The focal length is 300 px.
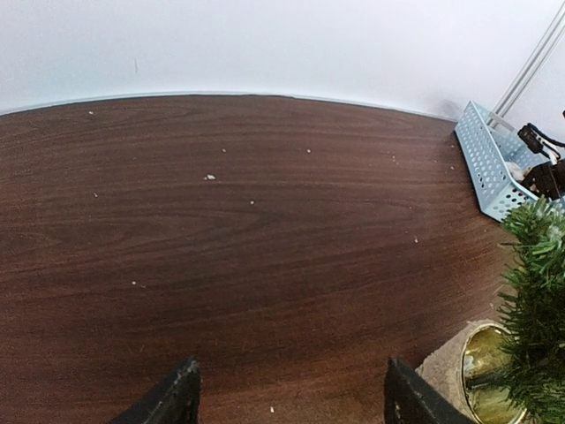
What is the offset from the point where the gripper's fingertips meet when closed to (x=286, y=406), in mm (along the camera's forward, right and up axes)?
(107, -4, -90)

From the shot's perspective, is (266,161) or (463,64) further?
(463,64)

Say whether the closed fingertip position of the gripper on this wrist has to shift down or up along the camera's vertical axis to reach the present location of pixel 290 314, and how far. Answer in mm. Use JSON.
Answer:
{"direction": "down", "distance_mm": 27}

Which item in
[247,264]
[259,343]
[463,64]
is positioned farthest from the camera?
[463,64]

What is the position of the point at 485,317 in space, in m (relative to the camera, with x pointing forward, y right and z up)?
(0.298, 0.240, -0.118)

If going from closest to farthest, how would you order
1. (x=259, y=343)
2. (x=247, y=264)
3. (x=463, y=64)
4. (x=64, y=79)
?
(x=259, y=343)
(x=247, y=264)
(x=64, y=79)
(x=463, y=64)

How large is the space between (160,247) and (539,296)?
29.4 cm

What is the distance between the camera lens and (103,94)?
14.64 inches

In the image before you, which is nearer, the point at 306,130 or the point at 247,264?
the point at 247,264

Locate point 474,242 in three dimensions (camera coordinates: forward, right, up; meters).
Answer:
(0.370, 0.264, -0.030)

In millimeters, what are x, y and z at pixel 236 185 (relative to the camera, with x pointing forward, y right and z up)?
(317, -58, 38)

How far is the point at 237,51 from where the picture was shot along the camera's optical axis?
40.0 cm

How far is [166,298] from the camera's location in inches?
8.93

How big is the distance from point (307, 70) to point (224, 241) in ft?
1.133

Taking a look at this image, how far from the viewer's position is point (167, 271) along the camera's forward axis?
0.240 metres

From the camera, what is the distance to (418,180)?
1.360 ft

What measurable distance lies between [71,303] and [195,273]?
0.381 ft

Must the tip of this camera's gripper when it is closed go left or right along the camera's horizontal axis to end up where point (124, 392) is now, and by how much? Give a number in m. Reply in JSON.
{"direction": "left", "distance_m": 0.125}

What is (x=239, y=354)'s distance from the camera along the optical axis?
0.216m

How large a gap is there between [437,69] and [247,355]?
624 millimetres

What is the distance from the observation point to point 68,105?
32.8 cm

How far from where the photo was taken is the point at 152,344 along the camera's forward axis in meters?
0.201

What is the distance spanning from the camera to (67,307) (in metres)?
0.193

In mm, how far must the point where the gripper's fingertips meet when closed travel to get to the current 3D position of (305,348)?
150

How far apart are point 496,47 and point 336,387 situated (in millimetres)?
745

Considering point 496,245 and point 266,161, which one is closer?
point 266,161

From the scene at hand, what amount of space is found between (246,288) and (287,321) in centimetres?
4.5
